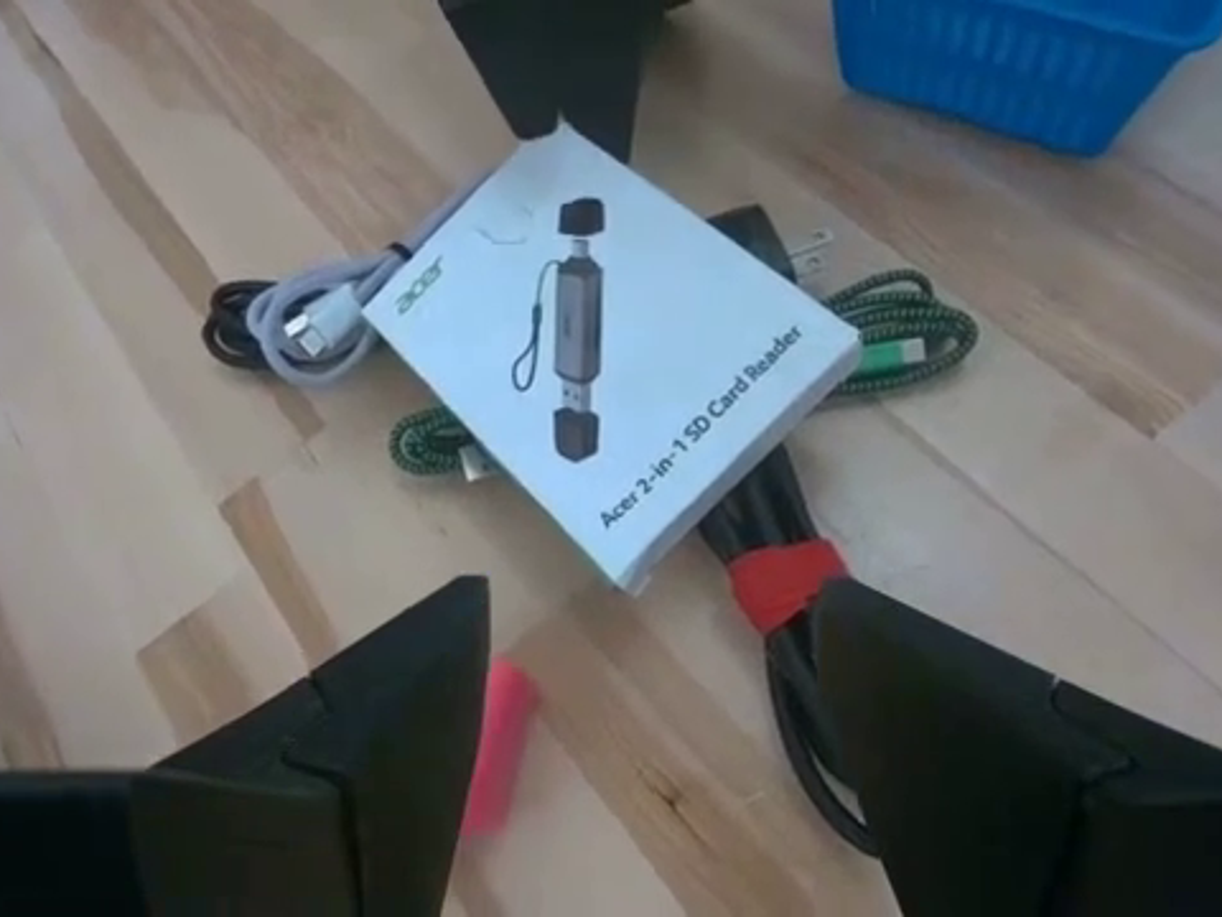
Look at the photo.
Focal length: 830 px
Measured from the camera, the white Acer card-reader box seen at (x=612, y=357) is 21.5 cm away.
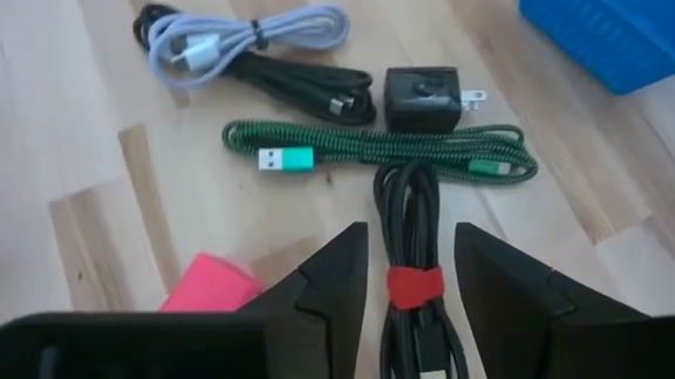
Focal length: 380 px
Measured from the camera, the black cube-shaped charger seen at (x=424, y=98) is 20.3 cm away.
